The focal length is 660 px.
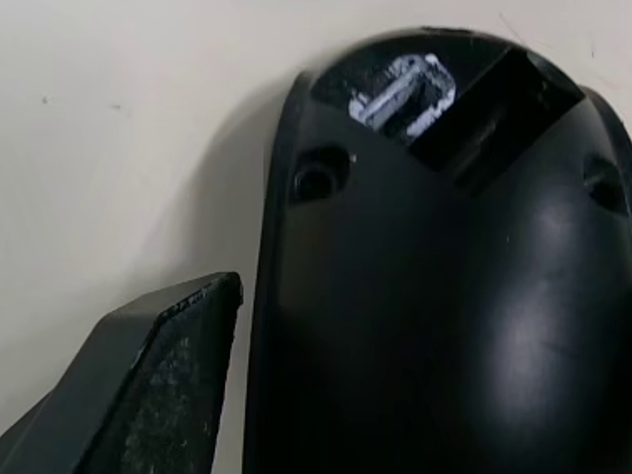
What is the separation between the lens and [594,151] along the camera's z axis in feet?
0.31

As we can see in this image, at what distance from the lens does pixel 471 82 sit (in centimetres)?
10.1

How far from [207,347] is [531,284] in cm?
4.3

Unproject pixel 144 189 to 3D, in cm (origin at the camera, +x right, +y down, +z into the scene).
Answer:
(-2.9, -0.8, 11.8)

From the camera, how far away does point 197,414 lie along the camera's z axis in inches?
3.24

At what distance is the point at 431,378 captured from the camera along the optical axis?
0.08 meters

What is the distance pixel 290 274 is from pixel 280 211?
0.033 feet

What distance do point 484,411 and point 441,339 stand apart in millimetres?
10

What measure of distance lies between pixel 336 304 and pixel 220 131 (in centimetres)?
4.9

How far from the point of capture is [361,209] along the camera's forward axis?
3.56 inches

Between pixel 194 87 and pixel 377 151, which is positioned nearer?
pixel 377 151

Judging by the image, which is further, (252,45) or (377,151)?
(252,45)

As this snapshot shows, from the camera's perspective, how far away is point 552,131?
0.10 metres

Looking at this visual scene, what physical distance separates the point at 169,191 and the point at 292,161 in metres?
0.03

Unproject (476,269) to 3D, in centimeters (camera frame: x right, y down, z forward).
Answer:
(2.1, 0.4, 8.5)

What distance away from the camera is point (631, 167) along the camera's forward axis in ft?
0.32

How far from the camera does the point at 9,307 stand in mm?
113

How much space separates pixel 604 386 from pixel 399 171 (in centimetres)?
4.0

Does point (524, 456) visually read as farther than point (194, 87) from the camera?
No

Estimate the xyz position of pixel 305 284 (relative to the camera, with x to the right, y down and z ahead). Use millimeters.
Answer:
(-1, 6, 87)

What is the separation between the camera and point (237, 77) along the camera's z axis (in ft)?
0.41
